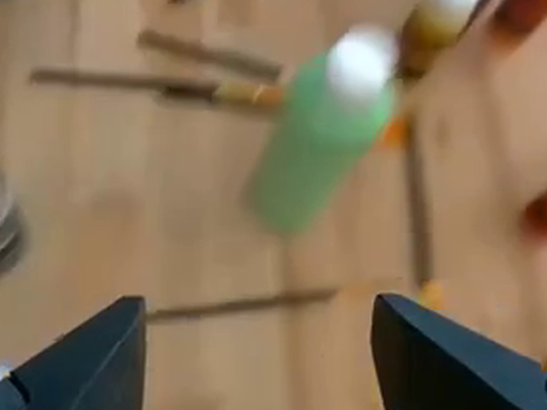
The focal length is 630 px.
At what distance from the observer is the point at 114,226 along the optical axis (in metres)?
0.392

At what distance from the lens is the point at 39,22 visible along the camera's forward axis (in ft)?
1.421

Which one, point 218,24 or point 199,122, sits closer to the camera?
point 199,122

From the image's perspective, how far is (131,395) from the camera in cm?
8.8

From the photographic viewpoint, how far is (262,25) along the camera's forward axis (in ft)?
1.535

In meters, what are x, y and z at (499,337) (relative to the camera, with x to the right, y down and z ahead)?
(0.145, 0.086, 0.418)

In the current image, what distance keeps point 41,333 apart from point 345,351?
18.6 centimetres

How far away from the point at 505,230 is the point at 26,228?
321 mm

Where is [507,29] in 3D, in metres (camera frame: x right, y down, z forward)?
(0.176, -0.133, 0.494)

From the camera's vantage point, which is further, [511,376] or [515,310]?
[515,310]

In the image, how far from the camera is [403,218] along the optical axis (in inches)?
17.11

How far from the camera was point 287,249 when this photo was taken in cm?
41.0

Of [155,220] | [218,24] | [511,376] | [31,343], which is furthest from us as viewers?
[218,24]

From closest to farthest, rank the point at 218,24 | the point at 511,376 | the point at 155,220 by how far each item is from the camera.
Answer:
the point at 511,376
the point at 155,220
the point at 218,24

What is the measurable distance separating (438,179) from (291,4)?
6.70 inches

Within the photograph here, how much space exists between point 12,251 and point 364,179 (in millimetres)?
235

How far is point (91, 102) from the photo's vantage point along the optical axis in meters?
0.419

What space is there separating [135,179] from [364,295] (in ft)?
0.546

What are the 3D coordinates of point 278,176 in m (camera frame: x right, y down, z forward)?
(0.002, -0.016, 0.350)

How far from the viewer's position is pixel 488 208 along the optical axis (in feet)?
1.476

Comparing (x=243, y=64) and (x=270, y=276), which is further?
(x=243, y=64)

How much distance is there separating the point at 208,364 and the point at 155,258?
7.4 cm

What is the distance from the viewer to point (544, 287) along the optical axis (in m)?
0.437
